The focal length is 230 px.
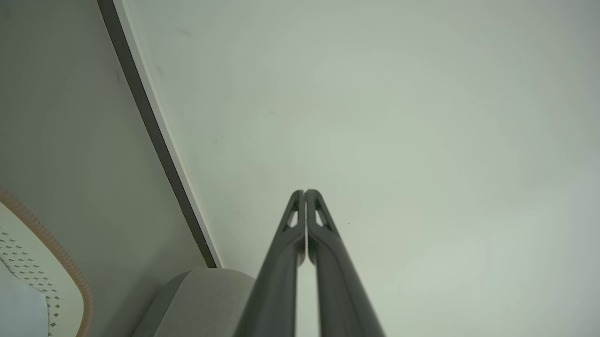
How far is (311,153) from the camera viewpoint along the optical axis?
67.7 cm

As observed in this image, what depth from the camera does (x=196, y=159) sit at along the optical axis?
0.709m

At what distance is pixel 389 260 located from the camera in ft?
2.951

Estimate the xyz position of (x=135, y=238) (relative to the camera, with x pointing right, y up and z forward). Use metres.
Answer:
(-0.454, -0.163, 0.613)

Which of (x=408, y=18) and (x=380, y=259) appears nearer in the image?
(x=408, y=18)

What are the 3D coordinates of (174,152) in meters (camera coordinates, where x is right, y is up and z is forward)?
(-0.385, 0.080, 0.688)

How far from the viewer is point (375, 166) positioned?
68.7cm

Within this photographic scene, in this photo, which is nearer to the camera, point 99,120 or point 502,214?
point 99,120

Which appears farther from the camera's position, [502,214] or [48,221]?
[502,214]

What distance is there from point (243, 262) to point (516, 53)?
1.087 metres

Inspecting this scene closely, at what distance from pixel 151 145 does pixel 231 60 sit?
0.363 m

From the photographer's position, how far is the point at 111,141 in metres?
0.546

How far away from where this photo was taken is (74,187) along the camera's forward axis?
1.493ft

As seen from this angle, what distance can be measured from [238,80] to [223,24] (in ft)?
0.412

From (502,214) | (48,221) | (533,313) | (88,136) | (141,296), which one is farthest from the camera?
(533,313)

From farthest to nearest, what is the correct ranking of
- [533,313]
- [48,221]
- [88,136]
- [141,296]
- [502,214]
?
[533,313]
[502,214]
[141,296]
[88,136]
[48,221]

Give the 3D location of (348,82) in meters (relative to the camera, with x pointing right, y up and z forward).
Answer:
(0.122, 0.244, 0.569)

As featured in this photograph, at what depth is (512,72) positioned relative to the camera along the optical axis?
1.738 ft

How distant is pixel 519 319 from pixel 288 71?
1586 millimetres

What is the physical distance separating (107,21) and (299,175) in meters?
0.626

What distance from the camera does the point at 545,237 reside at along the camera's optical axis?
0.789m

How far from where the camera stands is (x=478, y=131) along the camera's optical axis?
61.2 cm

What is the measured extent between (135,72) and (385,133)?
2.250 feet
